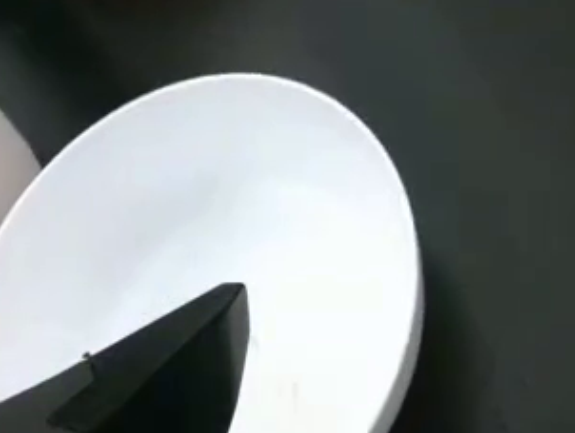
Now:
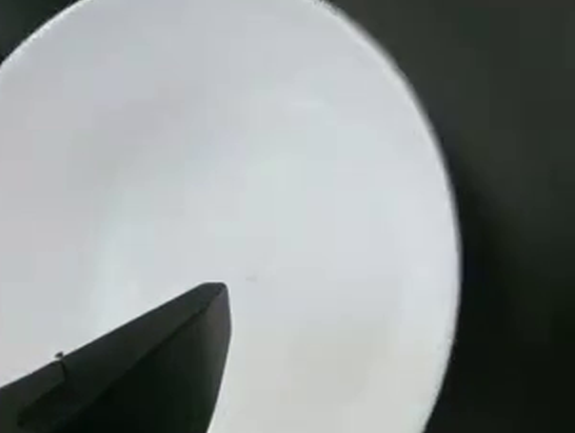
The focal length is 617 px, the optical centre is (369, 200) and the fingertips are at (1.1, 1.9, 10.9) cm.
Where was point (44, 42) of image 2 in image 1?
[102, 133]
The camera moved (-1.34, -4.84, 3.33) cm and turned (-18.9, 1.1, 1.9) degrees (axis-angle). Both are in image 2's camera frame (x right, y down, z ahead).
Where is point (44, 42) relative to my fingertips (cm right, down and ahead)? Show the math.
Same point in image 1: (102, 133)
Lens distortion: small
With the camera's turn undone = (102, 133) rotated by (18.9, -1.1, -1.9) degrees = (55, -80)
Shift in y = -80 - 42 = -122 px
Pixels from centre = -80 - 200 = -280 px
Depth = (focal length * move down - pixels from centre * move ahead) / shift = (617 * (-4.84) - (-280) * 3.33) / (-122) = (-2986.28 - (-932.4)) / (-122) = -2053.88 / (-122) = 16.8 cm
Right of the camera = (x - centre x) * depth / focal length = (44 - 369) * 16.8 / 617 = -8.8 cm
Down from the camera = (y - centre y) * depth / focal length = (42 - 200) * 16.8 / 617 = -4.3 cm
Offset = (right, down, depth) - fingertips = (-8.8, -4.3, 16.8) - (1.1, 1.9, 10.9) = (-9.9, -6.2, 5.9) cm
Would closing now pinch that exact spot? no
